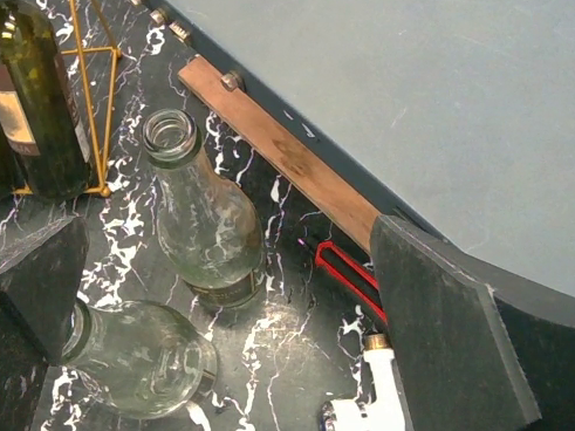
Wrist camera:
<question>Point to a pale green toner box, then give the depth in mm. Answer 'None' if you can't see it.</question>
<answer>None</answer>
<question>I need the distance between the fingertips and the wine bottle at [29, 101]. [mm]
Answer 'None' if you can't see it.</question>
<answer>383</answer>
